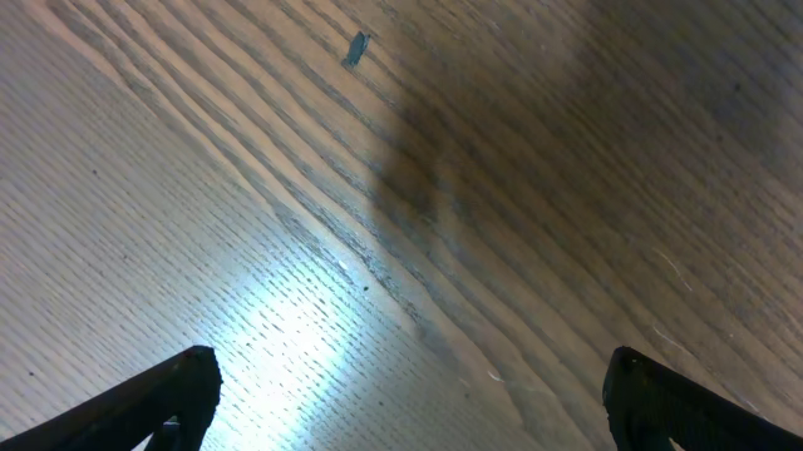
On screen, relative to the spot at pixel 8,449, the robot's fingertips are higher.
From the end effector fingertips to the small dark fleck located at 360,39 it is 13 centimeters.
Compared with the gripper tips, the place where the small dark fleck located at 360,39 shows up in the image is higher.
